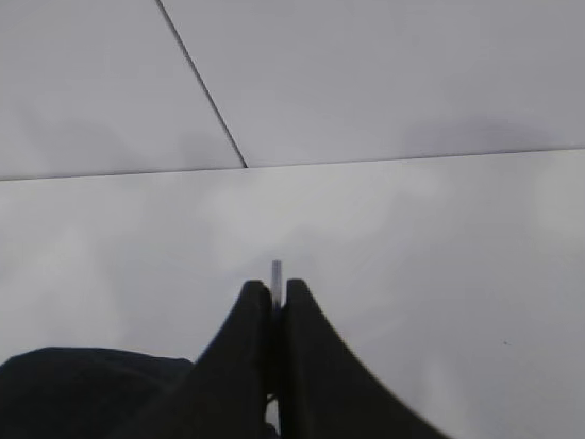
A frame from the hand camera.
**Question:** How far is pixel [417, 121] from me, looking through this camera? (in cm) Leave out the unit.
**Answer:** 35

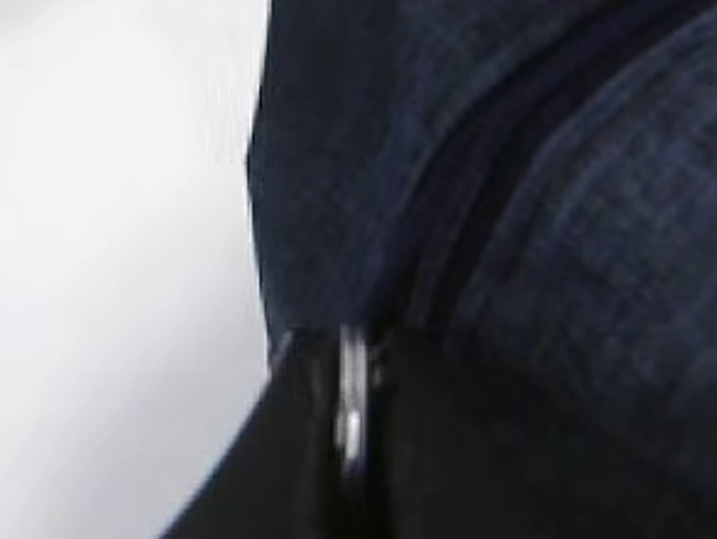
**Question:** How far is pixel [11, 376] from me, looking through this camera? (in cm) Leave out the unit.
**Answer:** 41

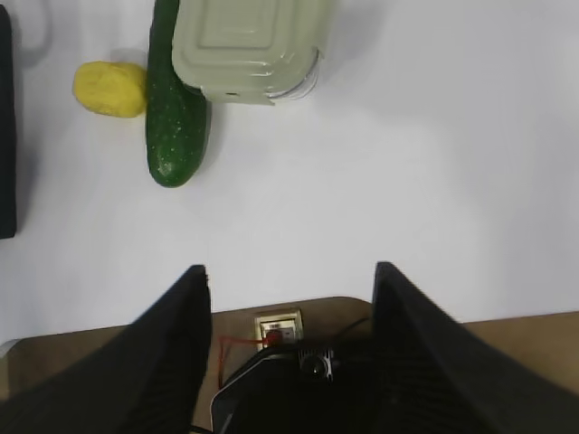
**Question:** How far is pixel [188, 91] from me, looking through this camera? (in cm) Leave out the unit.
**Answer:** 32

